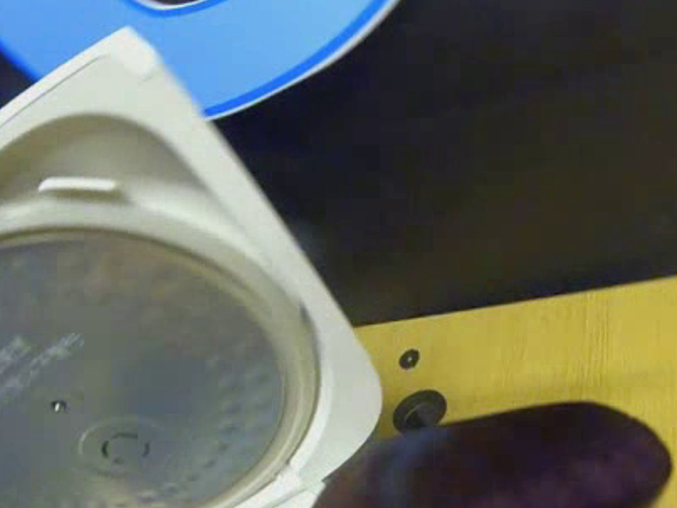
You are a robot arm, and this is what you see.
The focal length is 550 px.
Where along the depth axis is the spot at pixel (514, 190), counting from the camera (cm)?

35.4 centimetres

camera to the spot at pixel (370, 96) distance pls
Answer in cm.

30.5 centimetres

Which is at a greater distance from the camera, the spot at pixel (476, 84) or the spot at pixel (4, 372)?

the spot at pixel (476, 84)

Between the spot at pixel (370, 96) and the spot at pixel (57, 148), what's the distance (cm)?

20.8 centimetres

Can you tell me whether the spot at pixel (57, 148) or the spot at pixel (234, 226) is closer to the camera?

the spot at pixel (57, 148)

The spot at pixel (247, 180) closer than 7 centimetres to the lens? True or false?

false

